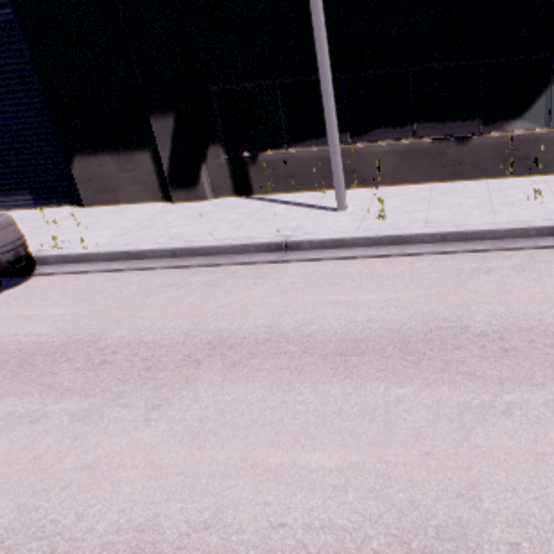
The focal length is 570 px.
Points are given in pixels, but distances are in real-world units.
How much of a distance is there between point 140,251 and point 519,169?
327 inches

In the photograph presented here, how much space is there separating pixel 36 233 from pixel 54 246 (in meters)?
1.80

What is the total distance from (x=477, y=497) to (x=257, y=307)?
5.09 meters

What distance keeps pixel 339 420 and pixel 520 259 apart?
498 cm

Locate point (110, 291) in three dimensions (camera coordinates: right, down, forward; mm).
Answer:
(-2677, 355, 10471)

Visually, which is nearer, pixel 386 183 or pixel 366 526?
pixel 366 526

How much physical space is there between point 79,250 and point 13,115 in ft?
18.8

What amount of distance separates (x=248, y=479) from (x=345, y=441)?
3.08 feet

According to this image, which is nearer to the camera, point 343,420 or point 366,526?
point 366,526

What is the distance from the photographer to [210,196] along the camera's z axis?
49.3 feet

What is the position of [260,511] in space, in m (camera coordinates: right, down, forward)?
(-0.13, 1.91, 4.50)

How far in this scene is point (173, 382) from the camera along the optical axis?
6.91 metres

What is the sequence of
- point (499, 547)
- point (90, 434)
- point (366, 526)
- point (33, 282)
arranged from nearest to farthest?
point (499, 547), point (366, 526), point (90, 434), point (33, 282)

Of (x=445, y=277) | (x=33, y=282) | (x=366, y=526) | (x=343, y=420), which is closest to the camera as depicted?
(x=366, y=526)

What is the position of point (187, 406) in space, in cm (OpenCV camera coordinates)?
(-92, 143, 634)

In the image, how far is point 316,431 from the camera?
5413 mm

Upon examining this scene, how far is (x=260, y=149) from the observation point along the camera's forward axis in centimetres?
1457

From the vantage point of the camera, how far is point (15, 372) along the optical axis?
26.2ft

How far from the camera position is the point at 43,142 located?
16.2m

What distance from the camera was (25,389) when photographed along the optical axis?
742 centimetres

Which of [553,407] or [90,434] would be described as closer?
[553,407]

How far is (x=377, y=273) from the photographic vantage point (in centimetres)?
924

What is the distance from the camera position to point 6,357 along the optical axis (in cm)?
847
